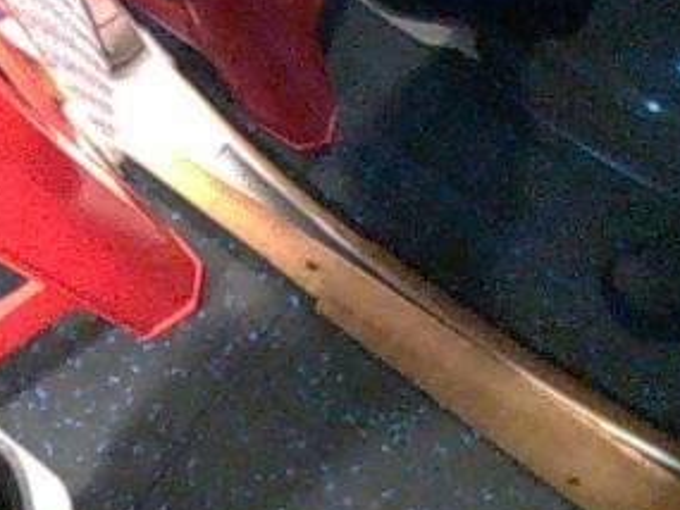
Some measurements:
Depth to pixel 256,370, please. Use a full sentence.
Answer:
Measured from the camera, pixel 256,370 is 62 centimeters away.
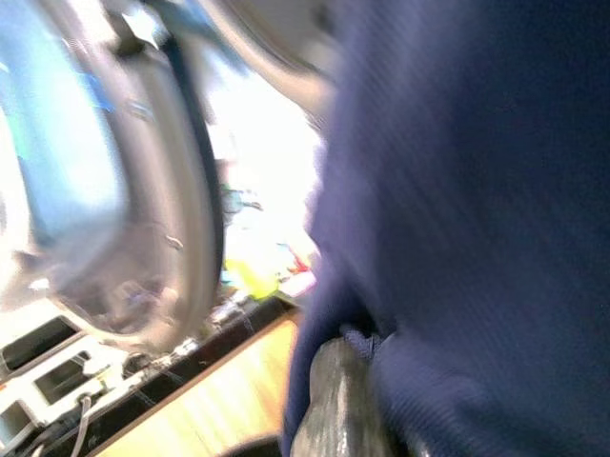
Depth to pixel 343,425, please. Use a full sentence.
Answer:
Measured from the camera, pixel 343,425 is 6 centimeters away.
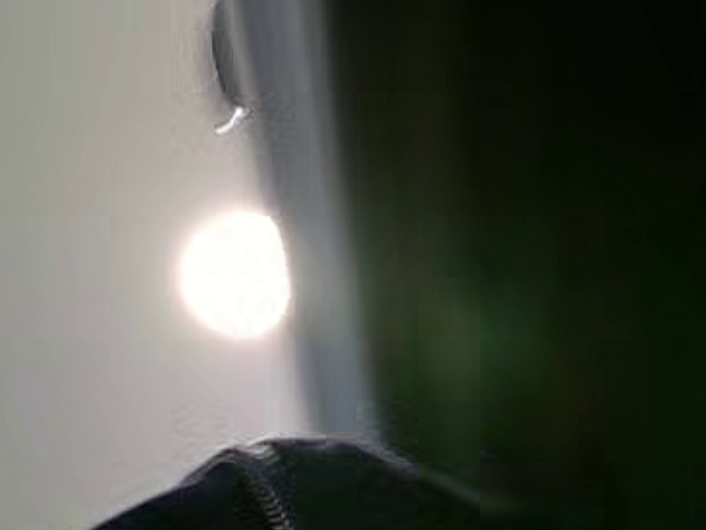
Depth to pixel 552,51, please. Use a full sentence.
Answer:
Measured from the camera, pixel 552,51 is 12 centimeters away.
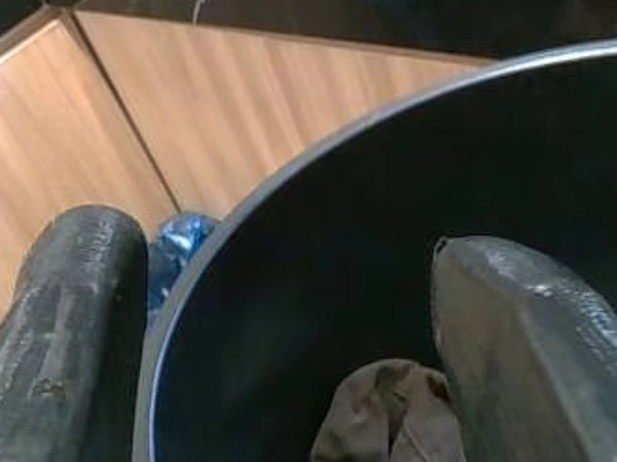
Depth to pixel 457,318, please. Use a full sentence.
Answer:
Measured from the camera, pixel 457,318 is 10 centimeters away.
